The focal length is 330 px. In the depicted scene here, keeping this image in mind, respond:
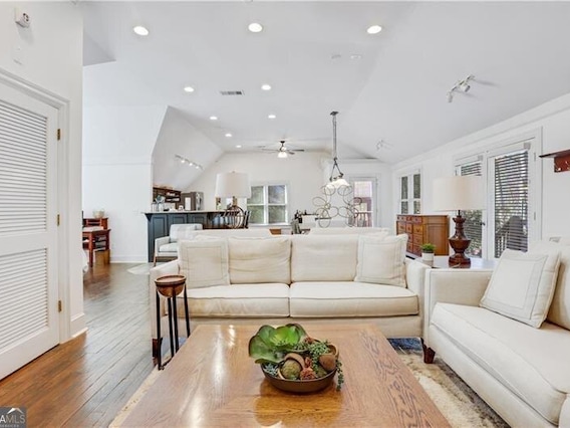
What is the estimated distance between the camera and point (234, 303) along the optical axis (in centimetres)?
252

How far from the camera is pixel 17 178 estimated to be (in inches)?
94.9

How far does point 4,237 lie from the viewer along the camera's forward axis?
2.26 metres

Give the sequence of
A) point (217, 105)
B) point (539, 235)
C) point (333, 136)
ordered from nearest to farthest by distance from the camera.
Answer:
point (539, 235) → point (217, 105) → point (333, 136)

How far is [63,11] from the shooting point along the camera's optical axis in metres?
2.84

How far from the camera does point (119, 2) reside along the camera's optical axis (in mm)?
3192

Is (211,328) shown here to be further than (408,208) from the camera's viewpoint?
No

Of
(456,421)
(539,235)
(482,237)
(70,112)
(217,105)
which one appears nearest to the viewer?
(456,421)

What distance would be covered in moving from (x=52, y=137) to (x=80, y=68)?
30.9 inches

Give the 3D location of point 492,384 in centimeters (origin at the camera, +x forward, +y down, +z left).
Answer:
(163, 84, -102)

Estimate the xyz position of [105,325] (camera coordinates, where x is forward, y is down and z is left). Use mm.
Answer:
(3251, 1092, 1764)

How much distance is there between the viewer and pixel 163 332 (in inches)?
102

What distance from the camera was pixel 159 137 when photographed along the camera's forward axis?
6.75 metres

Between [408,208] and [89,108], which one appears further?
[408,208]

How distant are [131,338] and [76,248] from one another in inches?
37.8

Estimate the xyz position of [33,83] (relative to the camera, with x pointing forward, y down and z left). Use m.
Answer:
(2.50, -0.98, 1.90)

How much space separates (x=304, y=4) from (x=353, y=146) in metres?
6.20

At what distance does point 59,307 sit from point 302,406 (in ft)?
8.35

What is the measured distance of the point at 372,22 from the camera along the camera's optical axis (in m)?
3.39

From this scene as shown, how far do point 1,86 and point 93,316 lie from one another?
2.33m

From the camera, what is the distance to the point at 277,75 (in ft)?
15.3

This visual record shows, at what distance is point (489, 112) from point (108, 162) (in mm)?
7199

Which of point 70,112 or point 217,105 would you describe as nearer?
point 70,112
